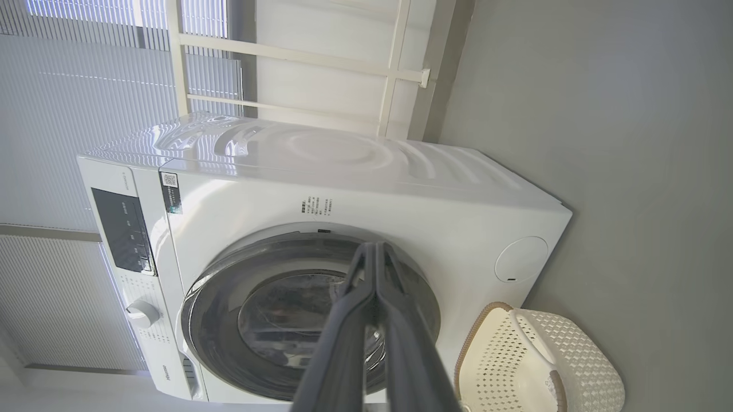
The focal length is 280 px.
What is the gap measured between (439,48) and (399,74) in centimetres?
16.2

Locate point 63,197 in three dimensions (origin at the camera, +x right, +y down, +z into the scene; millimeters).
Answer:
(-1361, -42, 1184)

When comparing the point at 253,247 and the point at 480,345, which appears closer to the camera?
the point at 253,247

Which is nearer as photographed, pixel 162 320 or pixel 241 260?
pixel 241 260

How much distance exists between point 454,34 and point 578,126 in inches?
25.54

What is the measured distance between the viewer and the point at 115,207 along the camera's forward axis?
0.394m

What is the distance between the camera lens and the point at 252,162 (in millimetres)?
424

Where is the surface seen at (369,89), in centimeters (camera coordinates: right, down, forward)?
(1.2, -45.0, 107.4)

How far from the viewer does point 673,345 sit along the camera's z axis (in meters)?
0.326

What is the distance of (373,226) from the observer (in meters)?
0.442

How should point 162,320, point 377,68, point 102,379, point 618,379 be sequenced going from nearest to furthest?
1. point 618,379
2. point 162,320
3. point 377,68
4. point 102,379

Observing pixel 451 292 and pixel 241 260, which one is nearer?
pixel 241 260

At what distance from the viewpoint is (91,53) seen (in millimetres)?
955

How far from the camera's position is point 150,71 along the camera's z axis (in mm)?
1008

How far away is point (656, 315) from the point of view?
1.148ft

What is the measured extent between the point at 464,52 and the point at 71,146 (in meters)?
1.599

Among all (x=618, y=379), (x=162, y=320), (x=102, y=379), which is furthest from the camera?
(x=102, y=379)

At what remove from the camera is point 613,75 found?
0.431 metres

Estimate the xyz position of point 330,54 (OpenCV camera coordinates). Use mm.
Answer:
(-133, -552, 1008)

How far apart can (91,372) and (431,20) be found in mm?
2787

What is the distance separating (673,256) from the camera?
336 mm

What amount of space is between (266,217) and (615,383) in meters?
0.532

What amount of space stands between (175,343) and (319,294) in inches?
12.25
